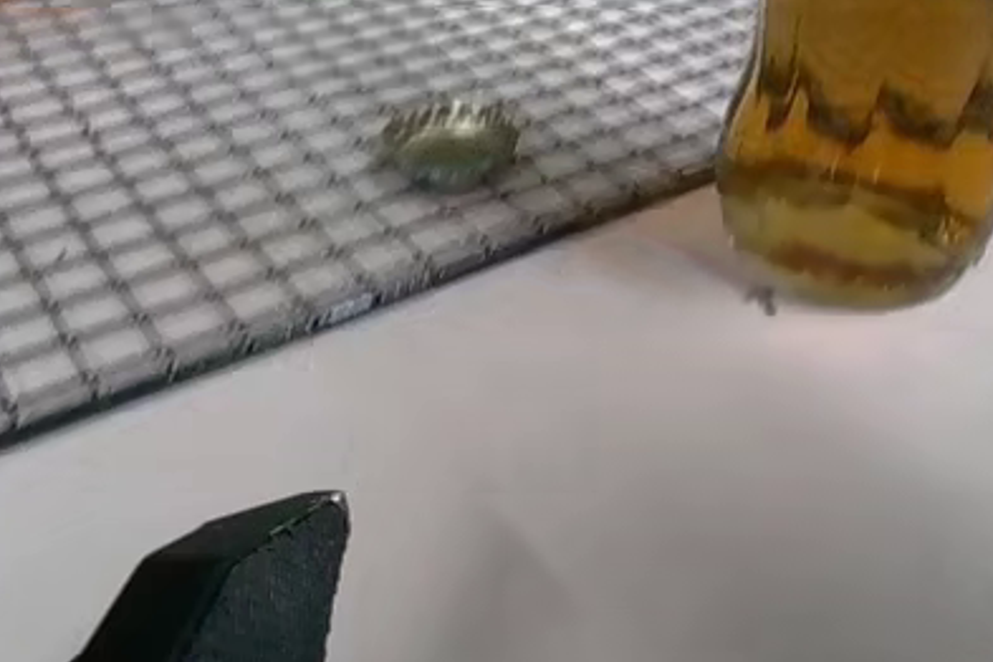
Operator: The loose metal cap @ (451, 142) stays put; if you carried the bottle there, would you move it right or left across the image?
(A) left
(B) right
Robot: (A) left
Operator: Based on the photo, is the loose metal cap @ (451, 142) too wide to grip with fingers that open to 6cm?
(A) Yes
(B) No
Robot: (B) No
